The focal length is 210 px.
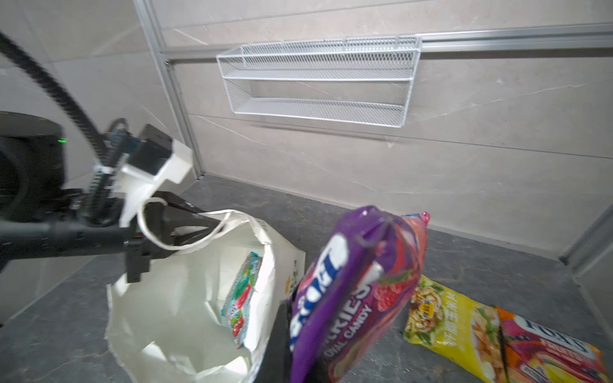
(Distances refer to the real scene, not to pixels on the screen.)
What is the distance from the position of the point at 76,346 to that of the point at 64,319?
8.7 centimetres

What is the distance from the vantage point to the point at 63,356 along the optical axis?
0.404 metres

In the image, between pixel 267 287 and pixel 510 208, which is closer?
pixel 267 287

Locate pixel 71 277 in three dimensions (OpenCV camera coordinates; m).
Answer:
(-0.560, 0.204, 0.542)

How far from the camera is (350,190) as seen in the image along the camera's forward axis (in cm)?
69.2

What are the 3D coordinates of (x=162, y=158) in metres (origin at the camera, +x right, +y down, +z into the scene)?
(-0.116, -0.028, 0.191)

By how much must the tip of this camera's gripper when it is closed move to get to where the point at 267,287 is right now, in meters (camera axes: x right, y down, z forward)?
(-0.027, 0.048, 0.140)

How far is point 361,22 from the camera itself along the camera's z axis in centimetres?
46.1

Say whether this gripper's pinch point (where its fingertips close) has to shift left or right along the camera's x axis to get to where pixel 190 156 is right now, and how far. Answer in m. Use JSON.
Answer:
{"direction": "left", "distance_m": 0.100}

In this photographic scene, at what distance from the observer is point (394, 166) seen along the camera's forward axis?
592 mm

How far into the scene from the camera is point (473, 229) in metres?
0.585

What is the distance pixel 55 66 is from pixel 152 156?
2.013 feet

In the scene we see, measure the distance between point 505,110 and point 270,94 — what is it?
551 mm

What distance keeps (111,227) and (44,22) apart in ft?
2.027

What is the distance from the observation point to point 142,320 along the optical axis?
11.50 inches

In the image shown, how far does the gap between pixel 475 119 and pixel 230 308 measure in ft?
2.038

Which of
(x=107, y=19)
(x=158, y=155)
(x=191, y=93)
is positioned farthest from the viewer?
(x=191, y=93)

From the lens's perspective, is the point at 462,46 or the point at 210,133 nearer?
the point at 462,46

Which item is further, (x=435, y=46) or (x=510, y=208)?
(x=510, y=208)

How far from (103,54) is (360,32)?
682mm

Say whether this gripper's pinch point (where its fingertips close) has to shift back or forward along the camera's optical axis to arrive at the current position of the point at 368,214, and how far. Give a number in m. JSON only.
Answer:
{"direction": "back", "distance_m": 0.028}

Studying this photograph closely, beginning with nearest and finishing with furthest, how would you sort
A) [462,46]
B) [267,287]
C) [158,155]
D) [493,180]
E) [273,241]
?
1. [158,155]
2. [267,287]
3. [273,241]
4. [462,46]
5. [493,180]

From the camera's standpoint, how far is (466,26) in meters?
0.397

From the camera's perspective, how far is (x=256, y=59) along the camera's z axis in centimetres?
56.1

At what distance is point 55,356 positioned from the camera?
40.5 cm

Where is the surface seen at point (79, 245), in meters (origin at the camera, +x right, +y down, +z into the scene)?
(-0.204, 0.048, 0.205)

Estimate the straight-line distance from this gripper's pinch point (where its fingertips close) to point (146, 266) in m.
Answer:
0.204
